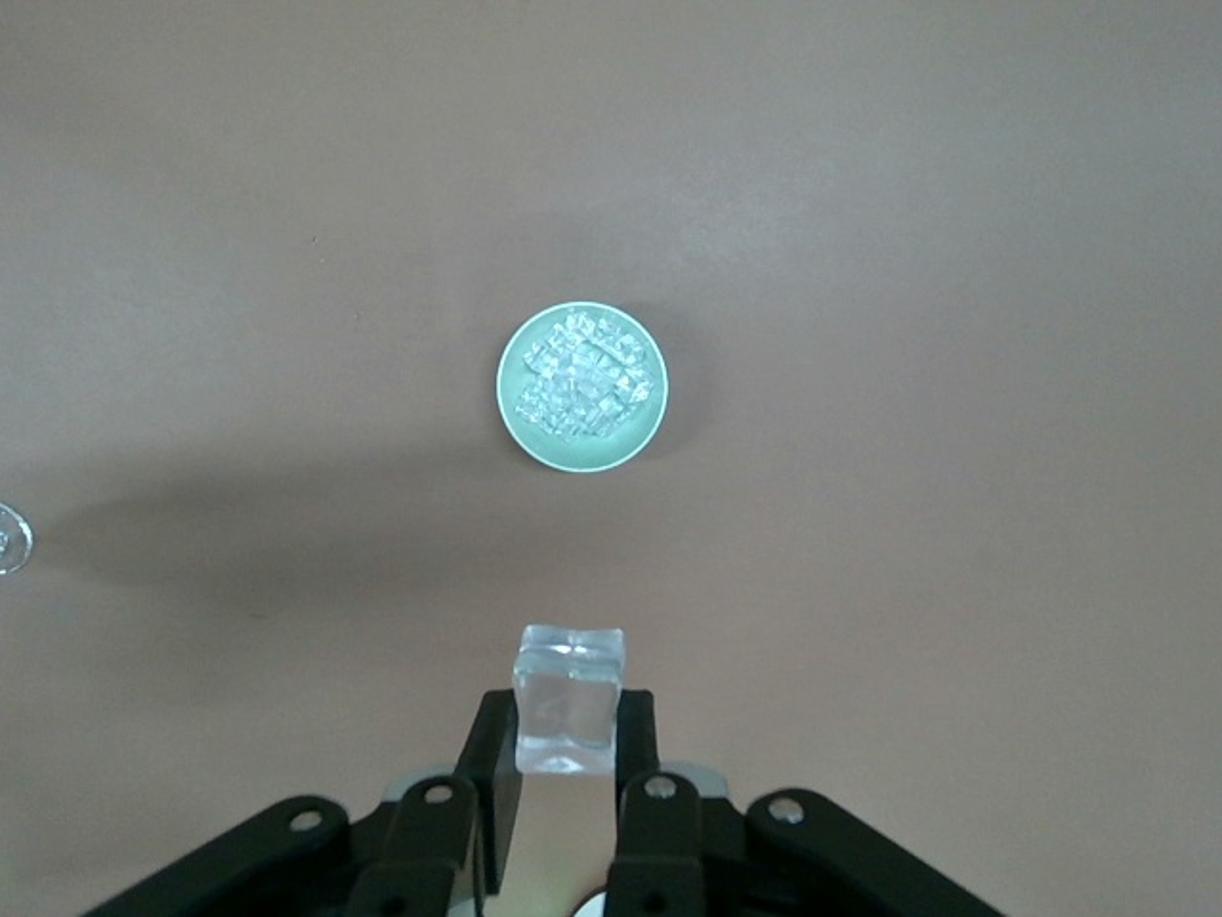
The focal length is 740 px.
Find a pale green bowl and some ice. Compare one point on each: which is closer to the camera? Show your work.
Pale green bowl: at (592, 453), depth ≈ 60.9 cm
Ice: at (566, 669), depth ≈ 15.7 cm
Compare the depths: 15.7 < 60.9
Closer: ice
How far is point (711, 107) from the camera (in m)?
0.586
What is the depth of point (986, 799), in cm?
70.7
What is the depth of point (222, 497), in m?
0.658
